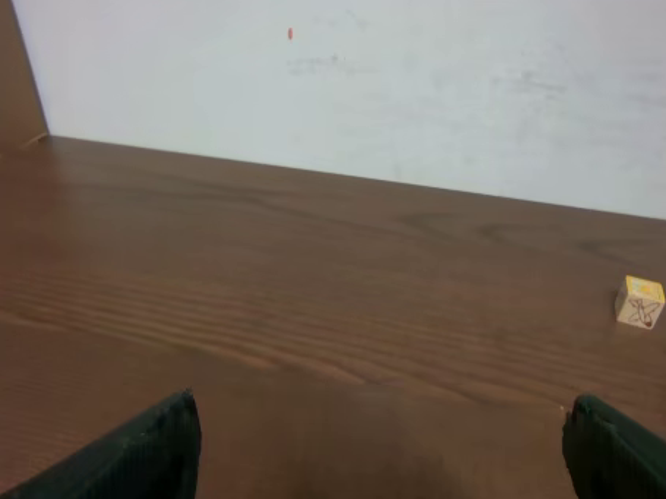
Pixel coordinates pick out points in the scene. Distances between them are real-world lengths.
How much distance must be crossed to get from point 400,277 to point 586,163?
0.301 metres

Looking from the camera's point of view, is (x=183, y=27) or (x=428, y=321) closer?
(x=428, y=321)

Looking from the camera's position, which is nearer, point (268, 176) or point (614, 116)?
point (614, 116)

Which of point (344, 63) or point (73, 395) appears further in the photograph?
point (344, 63)

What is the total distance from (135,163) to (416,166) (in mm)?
364

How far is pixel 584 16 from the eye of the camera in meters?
0.478

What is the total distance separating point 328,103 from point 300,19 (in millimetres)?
98

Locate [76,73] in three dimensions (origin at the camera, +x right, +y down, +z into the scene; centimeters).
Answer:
(-33.4, -23.1, 66.1)

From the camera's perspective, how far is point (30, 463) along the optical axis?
0.275 metres

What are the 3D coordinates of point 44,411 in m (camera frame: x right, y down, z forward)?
(-0.173, 0.098, 0.305)

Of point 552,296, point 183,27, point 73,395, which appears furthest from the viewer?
point 183,27

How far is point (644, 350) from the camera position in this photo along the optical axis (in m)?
0.353

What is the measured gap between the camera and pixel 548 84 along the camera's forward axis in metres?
0.518

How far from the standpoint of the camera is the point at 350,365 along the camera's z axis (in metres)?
0.340

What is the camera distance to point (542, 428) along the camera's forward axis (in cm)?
29.1

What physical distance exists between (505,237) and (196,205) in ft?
1.128

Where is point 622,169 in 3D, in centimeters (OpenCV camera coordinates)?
(35.2, -9.8, 54.1)

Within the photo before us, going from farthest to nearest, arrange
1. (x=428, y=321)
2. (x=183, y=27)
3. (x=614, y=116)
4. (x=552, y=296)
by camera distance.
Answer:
1. (x=183, y=27)
2. (x=614, y=116)
3. (x=552, y=296)
4. (x=428, y=321)

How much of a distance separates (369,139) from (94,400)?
16.57 inches

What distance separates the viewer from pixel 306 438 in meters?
0.287

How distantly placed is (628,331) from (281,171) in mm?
443

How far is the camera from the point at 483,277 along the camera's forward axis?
0.437m

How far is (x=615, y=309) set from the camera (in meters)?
0.395
